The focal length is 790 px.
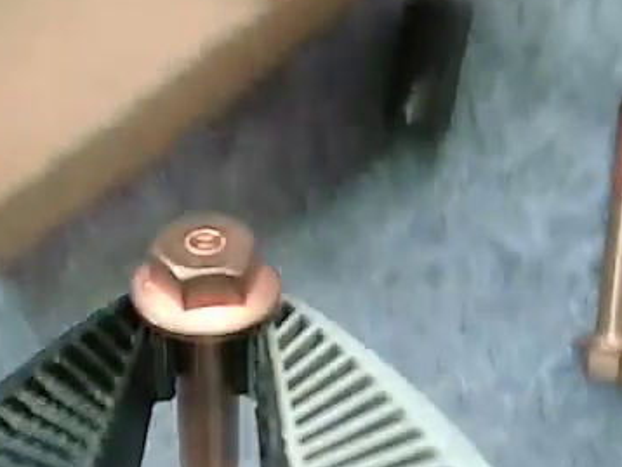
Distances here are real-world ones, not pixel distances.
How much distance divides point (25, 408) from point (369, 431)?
41mm

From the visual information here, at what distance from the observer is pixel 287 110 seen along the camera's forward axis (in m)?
0.22

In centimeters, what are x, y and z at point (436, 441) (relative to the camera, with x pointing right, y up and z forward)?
(1.4, -2.3, 9.2)

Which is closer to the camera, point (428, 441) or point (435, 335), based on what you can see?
point (428, 441)

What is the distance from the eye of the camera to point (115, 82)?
0.736 feet

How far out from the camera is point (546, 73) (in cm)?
22.2

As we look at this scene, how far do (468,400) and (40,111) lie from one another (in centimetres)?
14.4

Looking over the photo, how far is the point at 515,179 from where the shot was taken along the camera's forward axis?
22.1 centimetres

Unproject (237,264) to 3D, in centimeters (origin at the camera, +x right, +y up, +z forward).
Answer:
(-1.1, -0.5, 11.4)

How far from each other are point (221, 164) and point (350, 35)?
52mm

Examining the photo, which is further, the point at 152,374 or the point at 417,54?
the point at 417,54

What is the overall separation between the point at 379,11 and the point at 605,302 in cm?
9.7

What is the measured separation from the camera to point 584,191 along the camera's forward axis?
0.724 feet

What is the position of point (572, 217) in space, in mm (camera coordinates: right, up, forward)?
(69, 5, 220)

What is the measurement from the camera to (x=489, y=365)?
219 mm

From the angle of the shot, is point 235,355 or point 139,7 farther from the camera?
point 139,7

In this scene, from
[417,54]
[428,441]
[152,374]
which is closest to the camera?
[428,441]

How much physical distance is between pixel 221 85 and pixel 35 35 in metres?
0.07

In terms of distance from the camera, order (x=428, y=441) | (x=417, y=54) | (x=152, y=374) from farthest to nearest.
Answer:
(x=417, y=54) > (x=152, y=374) > (x=428, y=441)

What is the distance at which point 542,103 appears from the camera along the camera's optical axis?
0.22 m

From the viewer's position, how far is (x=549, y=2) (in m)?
0.22

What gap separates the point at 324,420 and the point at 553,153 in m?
0.15

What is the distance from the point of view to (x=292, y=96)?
0.22 meters
